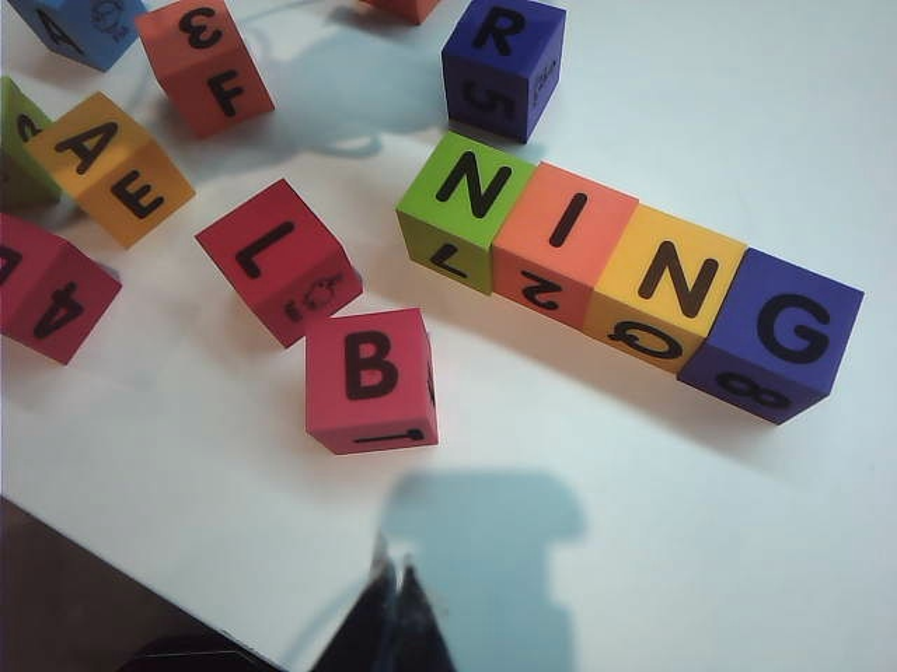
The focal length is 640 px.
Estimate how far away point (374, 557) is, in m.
0.290
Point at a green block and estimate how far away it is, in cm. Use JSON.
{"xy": [453, 210], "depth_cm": 29.7}
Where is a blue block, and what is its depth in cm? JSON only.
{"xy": [502, 48], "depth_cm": 33.2}
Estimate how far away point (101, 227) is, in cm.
36.8
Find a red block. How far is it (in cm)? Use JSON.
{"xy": [369, 370], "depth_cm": 27.0}
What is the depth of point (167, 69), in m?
0.342
